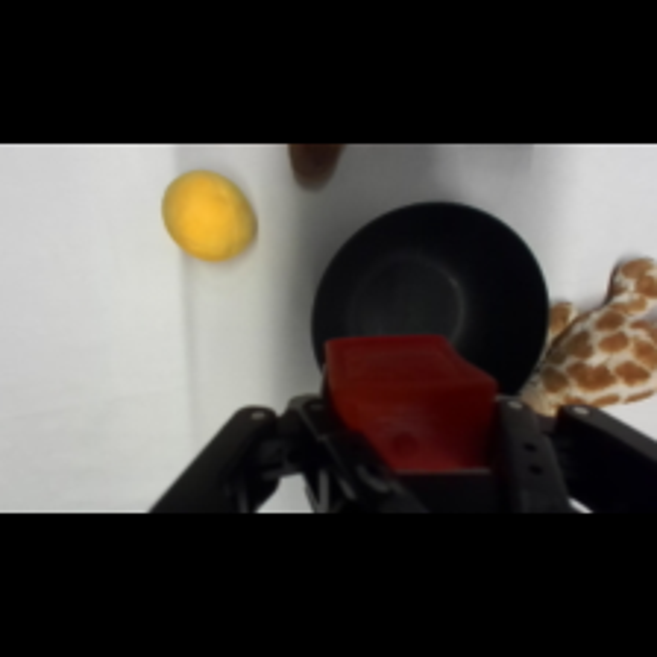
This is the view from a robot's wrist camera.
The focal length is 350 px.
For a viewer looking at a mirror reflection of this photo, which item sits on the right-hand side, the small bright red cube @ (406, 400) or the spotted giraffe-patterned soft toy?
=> The small bright red cube.
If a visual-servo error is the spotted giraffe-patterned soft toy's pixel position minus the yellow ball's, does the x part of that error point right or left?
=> Right.
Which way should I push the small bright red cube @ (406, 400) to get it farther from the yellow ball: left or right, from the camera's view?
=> Right.
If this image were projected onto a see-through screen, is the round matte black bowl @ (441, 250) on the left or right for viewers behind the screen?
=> Left.
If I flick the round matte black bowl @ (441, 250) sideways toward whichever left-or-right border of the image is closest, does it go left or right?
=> Right.
